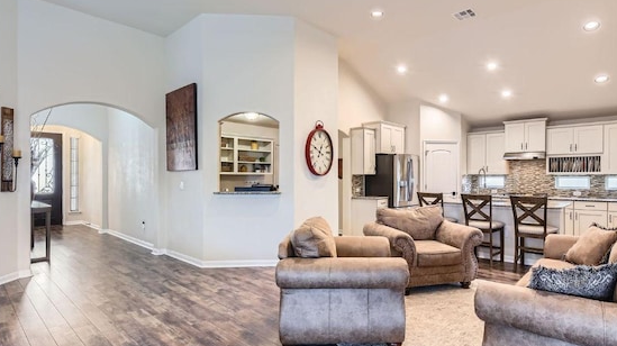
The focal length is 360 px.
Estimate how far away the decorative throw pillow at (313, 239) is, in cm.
259.8
